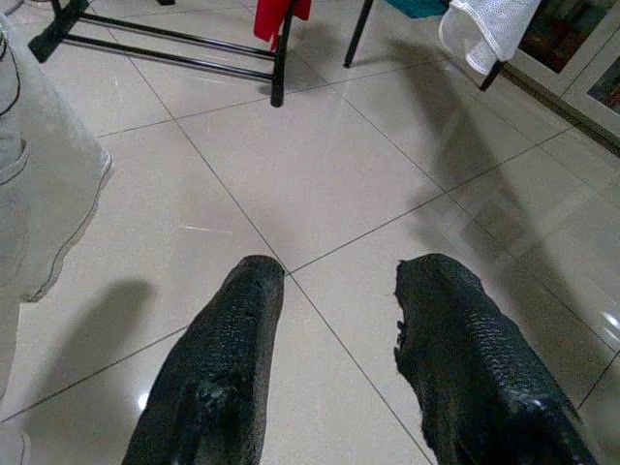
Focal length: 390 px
> How much farther away does the surface at (201, 178) sit than the surface at (19, 273) (mm)? Just the number.
606
> Range to the surface at (187, 174) (mm)? Just the number.
941
> In this picture, how far from the camera is the surface at (485, 176) (mm)? Just the number.
1208
> Can you tell me which is farther away, the surface at (301, 428) or the surface at (287, 127)?
surface at (287, 127)
> I'd like the distance from the camera to the surface at (602, 314). Report lengths in mm. Just the number.
986
